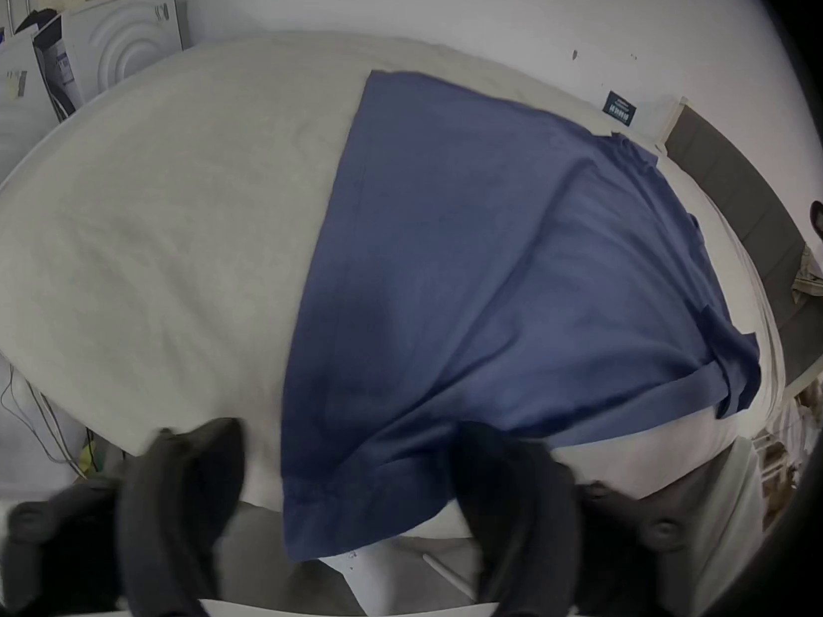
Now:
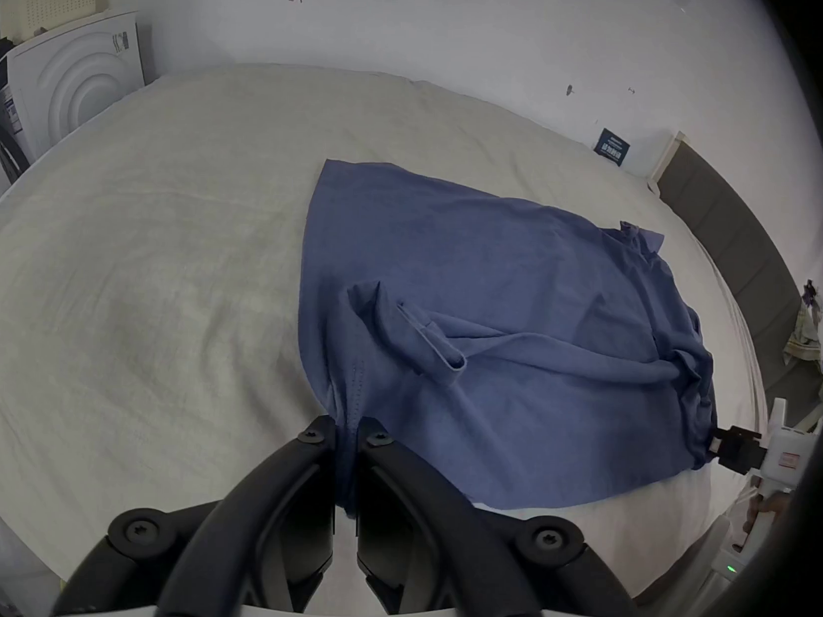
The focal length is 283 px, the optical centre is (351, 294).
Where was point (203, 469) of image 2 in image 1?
[297, 186]
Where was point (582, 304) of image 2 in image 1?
[578, 161]
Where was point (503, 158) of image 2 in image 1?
[510, 89]
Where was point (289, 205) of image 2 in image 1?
[349, 87]
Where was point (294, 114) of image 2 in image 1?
[338, 53]
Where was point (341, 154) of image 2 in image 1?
[382, 68]
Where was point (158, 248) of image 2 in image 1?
[249, 104]
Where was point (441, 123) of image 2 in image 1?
[458, 66]
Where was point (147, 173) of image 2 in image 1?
[223, 79]
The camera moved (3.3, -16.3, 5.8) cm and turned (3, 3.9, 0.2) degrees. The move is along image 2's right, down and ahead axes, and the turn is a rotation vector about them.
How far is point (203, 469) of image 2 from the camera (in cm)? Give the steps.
Match in image 1: (297, 186)
Lens distortion: too large to triangulate
Depth by eye ≈ 12.6 cm
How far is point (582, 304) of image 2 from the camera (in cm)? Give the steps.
Match in image 1: (578, 161)
Lens distortion: too large to triangulate
Depth by eye ≈ 22.3 cm
